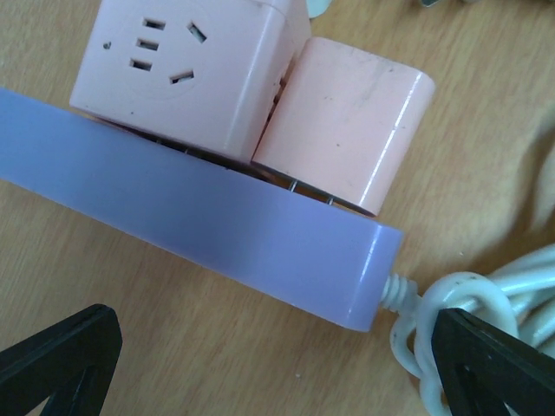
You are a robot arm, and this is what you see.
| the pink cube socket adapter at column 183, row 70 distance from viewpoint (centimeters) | 9.8 |
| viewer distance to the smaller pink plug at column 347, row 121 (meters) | 0.097 |
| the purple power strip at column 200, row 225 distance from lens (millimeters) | 103 |
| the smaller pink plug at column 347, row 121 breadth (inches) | 1.6 |
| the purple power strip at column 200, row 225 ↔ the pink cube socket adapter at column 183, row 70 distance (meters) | 0.046 |
